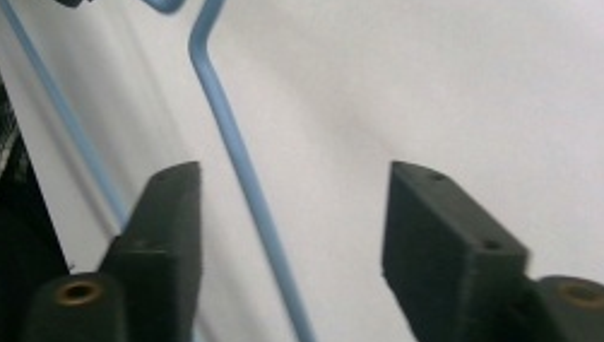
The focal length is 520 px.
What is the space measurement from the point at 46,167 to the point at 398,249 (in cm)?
22.2

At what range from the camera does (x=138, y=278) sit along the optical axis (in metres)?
0.072

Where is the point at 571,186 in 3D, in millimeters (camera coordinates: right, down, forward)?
(116, 7, 240)

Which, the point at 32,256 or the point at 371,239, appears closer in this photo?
the point at 371,239

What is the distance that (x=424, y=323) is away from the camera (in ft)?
0.289

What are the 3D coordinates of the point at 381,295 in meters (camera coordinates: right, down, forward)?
(0.033, 0.052, 0.224)

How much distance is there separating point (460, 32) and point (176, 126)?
154mm

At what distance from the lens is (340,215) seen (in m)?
0.240

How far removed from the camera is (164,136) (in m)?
0.264

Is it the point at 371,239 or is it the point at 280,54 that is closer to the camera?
the point at 371,239

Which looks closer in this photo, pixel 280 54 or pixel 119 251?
pixel 119 251

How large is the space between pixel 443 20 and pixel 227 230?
0.157 m

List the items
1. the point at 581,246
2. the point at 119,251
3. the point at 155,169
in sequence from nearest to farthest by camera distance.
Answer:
the point at 119,251, the point at 581,246, the point at 155,169

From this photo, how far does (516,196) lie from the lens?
0.240 meters

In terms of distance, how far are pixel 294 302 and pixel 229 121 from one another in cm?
9.6

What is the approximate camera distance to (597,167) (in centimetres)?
24.3

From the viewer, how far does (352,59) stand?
277 mm

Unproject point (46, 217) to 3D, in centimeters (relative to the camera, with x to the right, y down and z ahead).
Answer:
(-15.4, 2.8, 30.1)

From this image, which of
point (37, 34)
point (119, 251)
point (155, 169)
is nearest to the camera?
point (119, 251)

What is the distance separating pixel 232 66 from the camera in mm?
280

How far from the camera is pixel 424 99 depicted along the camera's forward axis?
264 mm

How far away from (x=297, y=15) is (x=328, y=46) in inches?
1.12

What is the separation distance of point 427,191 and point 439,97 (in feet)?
0.593
